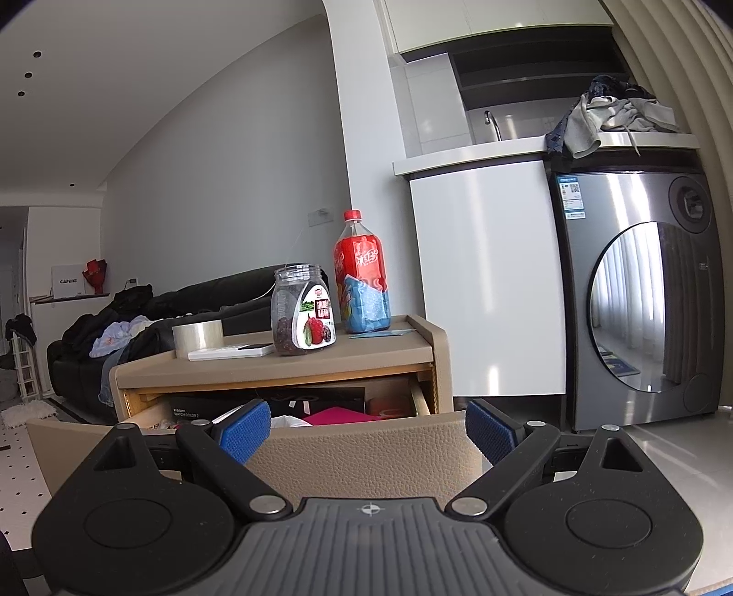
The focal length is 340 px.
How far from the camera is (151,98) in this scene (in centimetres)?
204.3

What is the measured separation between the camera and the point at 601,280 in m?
0.811

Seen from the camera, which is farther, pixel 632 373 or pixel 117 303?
pixel 117 303

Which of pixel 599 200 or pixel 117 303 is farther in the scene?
pixel 117 303

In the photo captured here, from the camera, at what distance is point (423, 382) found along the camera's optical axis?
39.9 centimetres

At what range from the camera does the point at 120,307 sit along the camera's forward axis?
7.619ft

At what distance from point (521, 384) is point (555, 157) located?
2.376 feet

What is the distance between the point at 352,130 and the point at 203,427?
4.748 ft

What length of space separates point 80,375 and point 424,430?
2234 millimetres

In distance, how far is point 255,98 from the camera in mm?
1960

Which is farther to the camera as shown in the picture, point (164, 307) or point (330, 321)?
point (164, 307)

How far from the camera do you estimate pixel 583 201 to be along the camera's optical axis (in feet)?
2.656

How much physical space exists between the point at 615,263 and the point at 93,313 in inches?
189.96

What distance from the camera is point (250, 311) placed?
4.200 feet

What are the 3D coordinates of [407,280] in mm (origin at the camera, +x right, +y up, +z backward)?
(150, 168, -1257)

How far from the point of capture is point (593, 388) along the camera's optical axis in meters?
0.865

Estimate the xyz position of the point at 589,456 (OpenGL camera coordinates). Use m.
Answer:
(0.055, -0.032, -0.066)

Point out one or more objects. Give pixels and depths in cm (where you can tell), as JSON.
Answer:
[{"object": "jar", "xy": [303, 317], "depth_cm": 39.8}, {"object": "tape roll", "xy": [198, 337], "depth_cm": 51.5}, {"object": "flat white box", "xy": [232, 352], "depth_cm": 44.2}, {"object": "open drawer", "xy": [293, 415]}, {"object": "bottle", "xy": [363, 275], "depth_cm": 56.2}]
